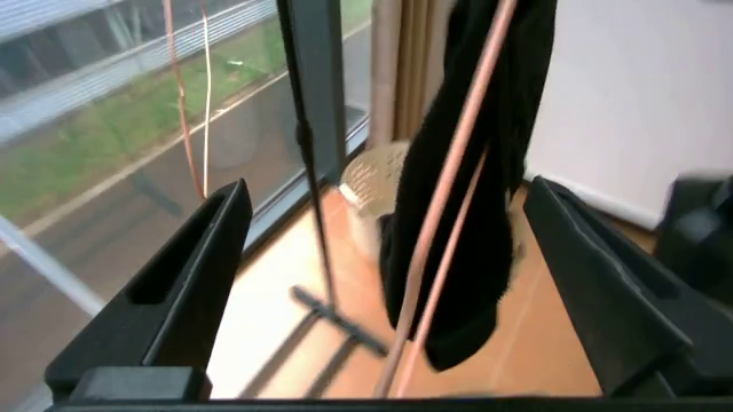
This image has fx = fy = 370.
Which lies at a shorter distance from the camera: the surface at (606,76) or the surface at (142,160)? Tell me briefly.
The surface at (142,160) sits closer.

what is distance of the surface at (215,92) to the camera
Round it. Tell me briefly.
That's 1.1 m.

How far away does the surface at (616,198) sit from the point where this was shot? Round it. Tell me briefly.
1.5 m or so.

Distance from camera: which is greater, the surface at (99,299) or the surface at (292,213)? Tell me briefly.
The more distant is the surface at (292,213).

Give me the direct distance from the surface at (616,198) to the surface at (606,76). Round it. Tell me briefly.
Looks like 0.5 m.

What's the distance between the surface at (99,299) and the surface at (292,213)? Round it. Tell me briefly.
Somewhere around 0.7 m.

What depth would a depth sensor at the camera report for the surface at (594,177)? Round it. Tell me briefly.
Close to 1.5 m.

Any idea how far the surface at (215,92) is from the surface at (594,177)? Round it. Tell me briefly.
Around 1.4 m.

